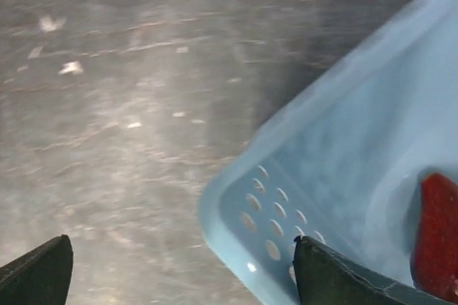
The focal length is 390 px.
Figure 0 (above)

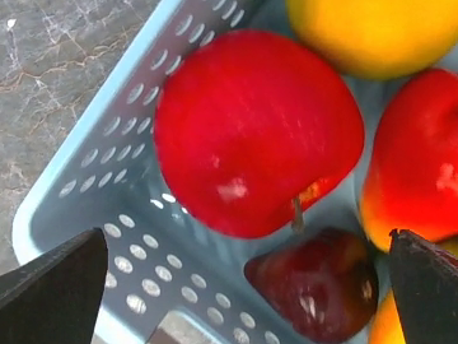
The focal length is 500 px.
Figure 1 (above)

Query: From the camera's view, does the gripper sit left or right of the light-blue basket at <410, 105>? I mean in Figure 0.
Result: Left
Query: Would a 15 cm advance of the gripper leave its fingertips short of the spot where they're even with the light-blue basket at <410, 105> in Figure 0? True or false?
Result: False
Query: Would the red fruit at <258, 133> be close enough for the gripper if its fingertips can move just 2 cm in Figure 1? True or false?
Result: False
